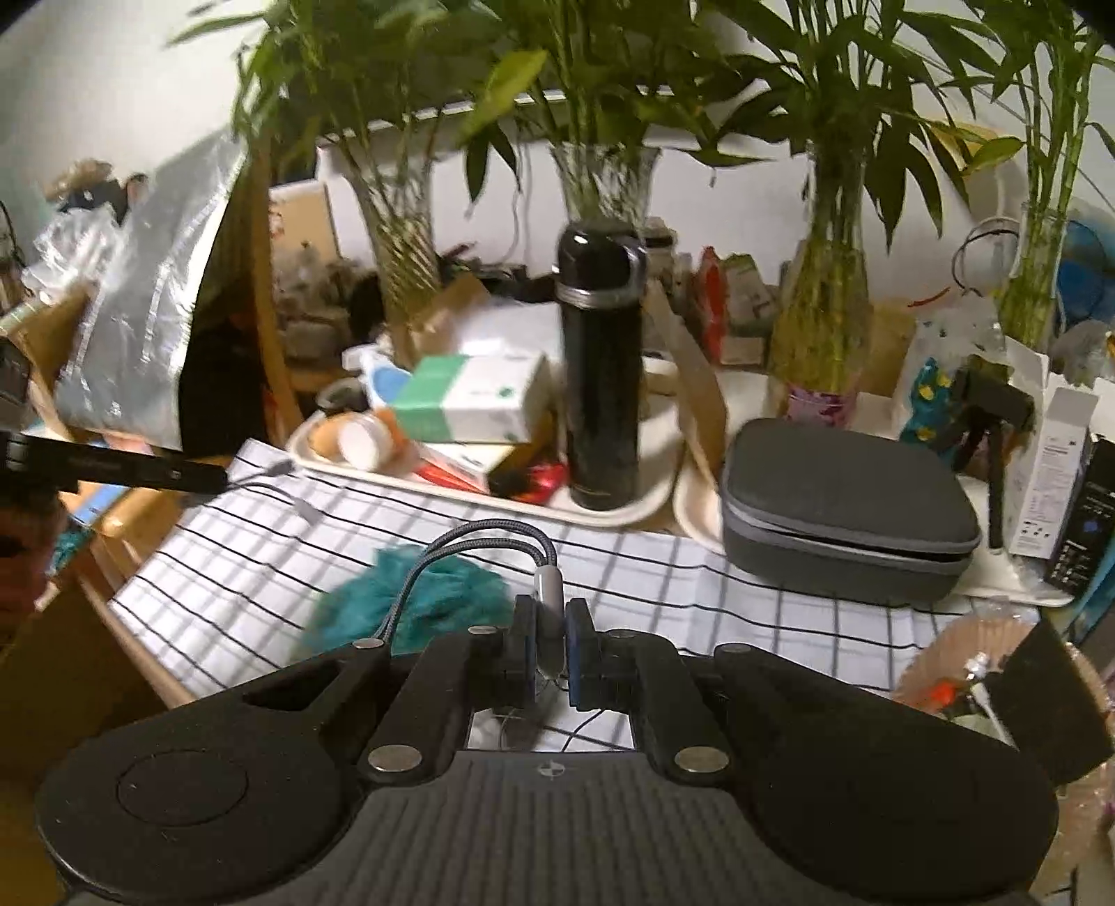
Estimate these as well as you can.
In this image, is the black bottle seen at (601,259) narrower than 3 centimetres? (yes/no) no
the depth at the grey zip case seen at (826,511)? It's about 32.6 centimetres away.
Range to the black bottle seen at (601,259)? 32.5 centimetres from the camera.
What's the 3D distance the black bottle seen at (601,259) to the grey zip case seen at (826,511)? It comes to 23.0 centimetres.
